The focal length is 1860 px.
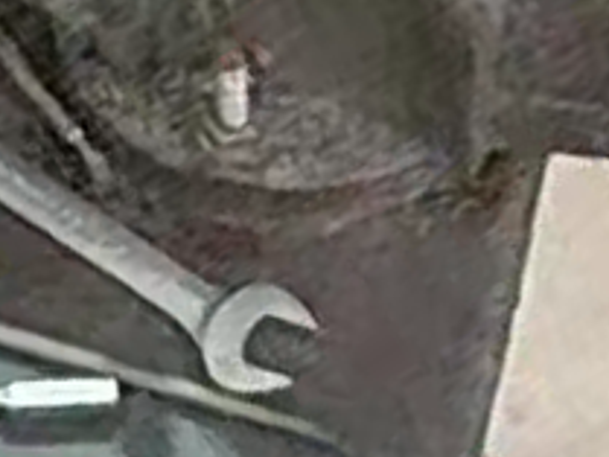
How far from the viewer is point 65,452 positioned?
520 millimetres

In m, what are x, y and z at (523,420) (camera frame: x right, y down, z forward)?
(0.138, 0.121, 1.195)

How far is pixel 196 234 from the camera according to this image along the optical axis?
0.562 m

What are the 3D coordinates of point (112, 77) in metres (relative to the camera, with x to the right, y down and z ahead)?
(-0.059, -0.046, 0.566)

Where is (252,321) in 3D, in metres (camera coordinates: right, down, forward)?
(-0.015, 0.027, 0.543)

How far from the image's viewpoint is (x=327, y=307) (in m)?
0.546

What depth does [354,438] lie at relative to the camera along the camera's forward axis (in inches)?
20.78

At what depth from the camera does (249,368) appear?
53.2 cm

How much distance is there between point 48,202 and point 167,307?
0.173ft

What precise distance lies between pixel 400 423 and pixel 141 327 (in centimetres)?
8.0

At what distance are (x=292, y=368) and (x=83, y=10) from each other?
121 millimetres

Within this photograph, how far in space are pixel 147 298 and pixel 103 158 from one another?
0.050 metres

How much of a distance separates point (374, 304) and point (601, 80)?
92 millimetres

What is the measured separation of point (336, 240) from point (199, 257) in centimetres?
4.1

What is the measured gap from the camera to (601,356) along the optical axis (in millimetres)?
1183

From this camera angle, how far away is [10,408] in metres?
0.525

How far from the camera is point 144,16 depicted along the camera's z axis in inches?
21.17

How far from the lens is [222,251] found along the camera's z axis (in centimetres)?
55.8
